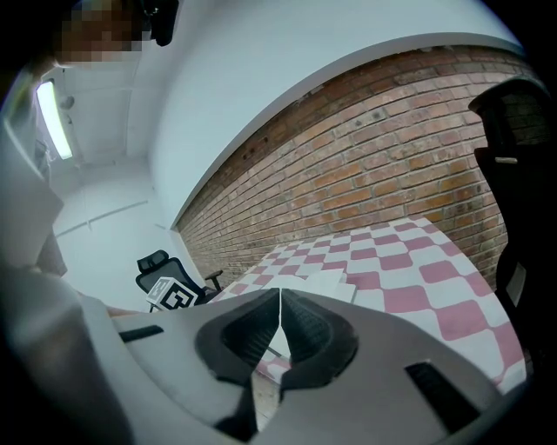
Looking at this photo, what's the depth of the surface at (277, 142)?
Approximately 64.7cm
How far apart, point to point, are the surface at (382, 165) and the surface at (350, 108)?
Approximately 28.2cm
Say how much deeper the surface at (216, 251) sits than the surface at (397, 203).
Approximately 100.4cm
